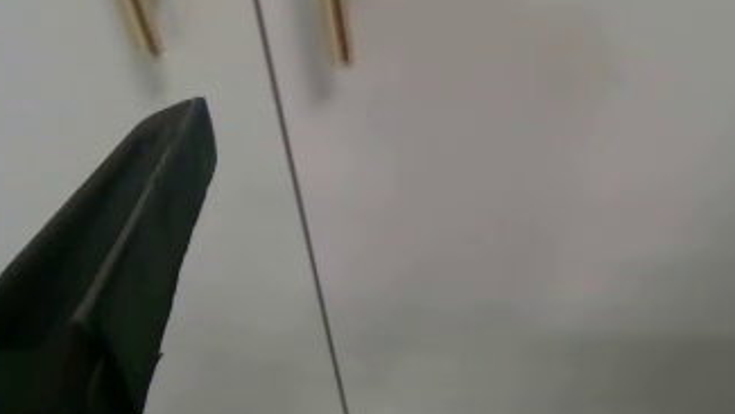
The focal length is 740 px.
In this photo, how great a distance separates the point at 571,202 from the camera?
1.191 ft

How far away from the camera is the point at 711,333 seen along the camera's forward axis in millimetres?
446

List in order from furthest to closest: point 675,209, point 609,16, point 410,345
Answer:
point 410,345
point 675,209
point 609,16

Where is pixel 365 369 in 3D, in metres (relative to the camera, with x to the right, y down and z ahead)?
(0.001, 0.112, 0.520)

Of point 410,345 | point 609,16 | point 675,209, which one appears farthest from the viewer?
point 410,345

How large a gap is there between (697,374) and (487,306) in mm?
168

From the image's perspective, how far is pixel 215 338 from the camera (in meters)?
0.505

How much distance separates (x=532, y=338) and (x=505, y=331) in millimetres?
20

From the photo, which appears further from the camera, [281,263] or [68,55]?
[281,263]

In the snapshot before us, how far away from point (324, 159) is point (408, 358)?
19.9 centimetres

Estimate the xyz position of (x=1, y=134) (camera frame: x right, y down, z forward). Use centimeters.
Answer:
(-17.5, -3.6, 36.9)

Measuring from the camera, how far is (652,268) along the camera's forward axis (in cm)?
40.0

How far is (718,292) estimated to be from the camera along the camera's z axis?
411mm

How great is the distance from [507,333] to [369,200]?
151 millimetres

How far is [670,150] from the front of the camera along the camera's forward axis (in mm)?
328

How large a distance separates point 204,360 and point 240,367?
25mm

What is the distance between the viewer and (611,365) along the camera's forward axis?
486 millimetres

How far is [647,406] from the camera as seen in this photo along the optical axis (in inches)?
20.82

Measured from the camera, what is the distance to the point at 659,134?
321 millimetres

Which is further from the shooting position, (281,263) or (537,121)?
(281,263)

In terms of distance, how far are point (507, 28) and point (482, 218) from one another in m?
0.121

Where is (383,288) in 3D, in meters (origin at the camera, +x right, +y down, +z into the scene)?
(0.011, 0.047, 0.438)
